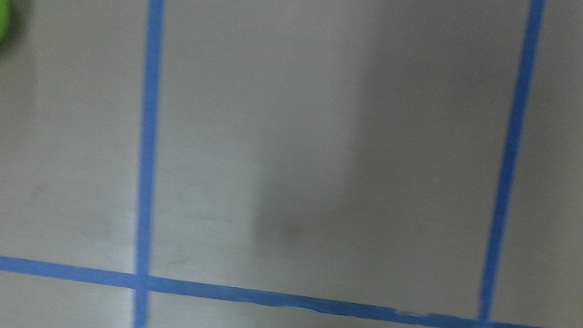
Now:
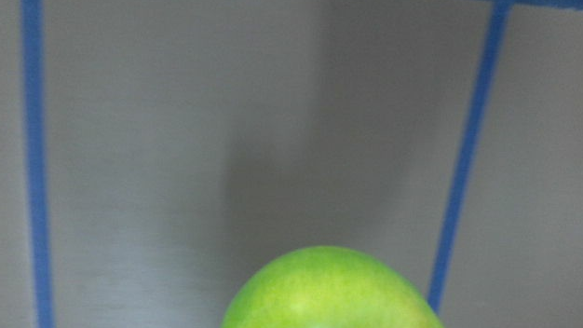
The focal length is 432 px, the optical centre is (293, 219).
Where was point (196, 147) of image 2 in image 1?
[299, 75]
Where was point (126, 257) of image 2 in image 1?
[226, 170]
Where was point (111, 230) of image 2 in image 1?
[217, 144]
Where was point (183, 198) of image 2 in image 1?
[282, 120]
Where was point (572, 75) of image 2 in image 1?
out of view
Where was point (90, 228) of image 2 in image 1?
[200, 141]
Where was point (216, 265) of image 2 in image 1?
[304, 185]
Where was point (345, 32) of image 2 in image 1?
out of view
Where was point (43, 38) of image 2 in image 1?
out of view
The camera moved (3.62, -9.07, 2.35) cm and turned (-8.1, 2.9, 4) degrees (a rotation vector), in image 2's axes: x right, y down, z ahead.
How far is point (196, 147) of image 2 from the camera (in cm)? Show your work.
Match in image 1: (299, 75)
Lens distortion: small
Without the rotation = (299, 75) rotated by (8.1, -2.9, -4) degrees = (264, 4)
Shift in y = 4 - 147 = -143 px
Pixels from centre = 4 - 219 = -215 px
Depth = (focal length * move down - pixels from centre * move ahead) / shift = (432 * (-9.07) - (-215) * 2.35) / (-143) = (-3918.24 - (-505.25)) / (-143) = -3412.99 / (-143) = 23.9 cm
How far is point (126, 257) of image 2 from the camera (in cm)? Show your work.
Match in image 1: (226, 170)
Lens distortion: small
Without the rotation = (226, 170) rotated by (8.1, -2.9, -4) degrees = (196, 112)
Shift in y = 112 - 257 = -145 px
Pixels from centre = 112 - 219 = -107 px
Depth = (focal length * move down - pixels from centre * move ahead) / shift = (432 * (-9.07) - (-107) * 2.35) / (-145) = (-3918.24 - (-251.45)) / (-145) = -3666.79 / (-145) = 25.3 cm
